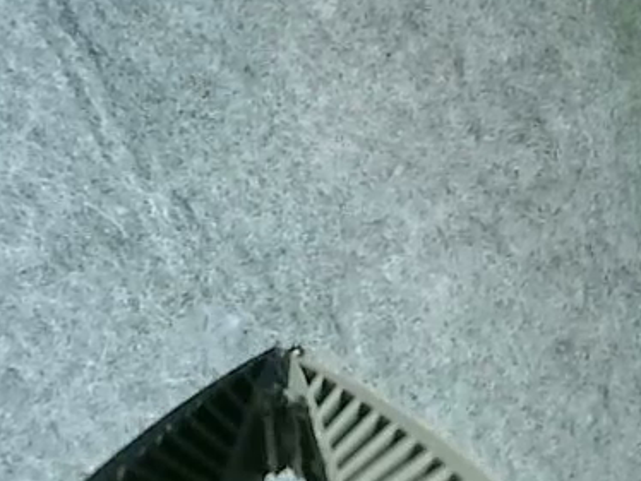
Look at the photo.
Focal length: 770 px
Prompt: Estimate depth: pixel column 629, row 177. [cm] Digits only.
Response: 23.7

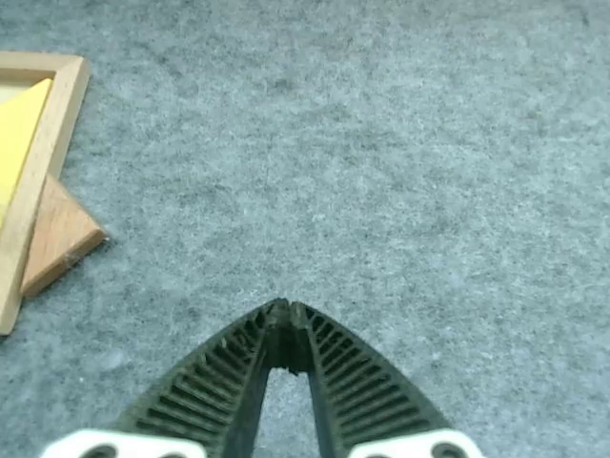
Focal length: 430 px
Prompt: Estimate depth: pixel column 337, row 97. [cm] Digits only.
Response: 20.0

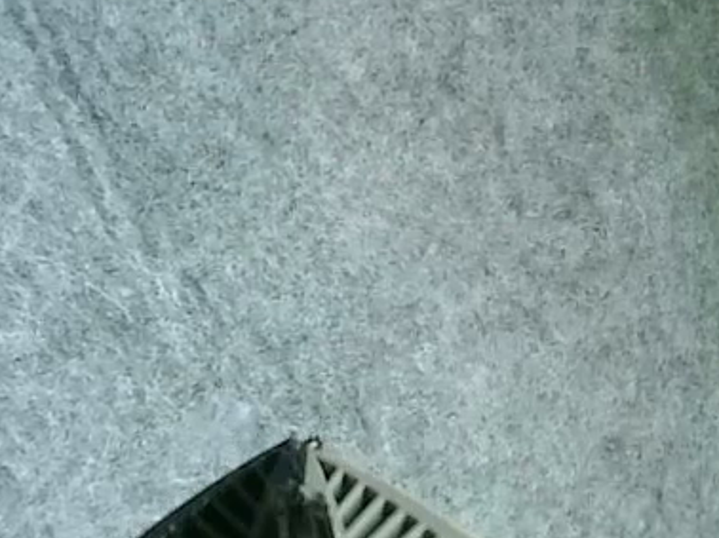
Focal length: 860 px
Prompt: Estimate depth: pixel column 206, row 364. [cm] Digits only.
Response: 18.7

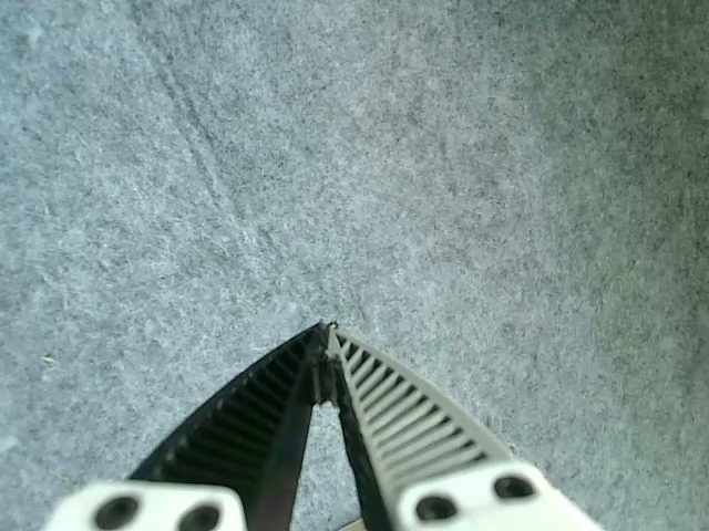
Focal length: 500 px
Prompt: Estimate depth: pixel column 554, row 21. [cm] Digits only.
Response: 22.7

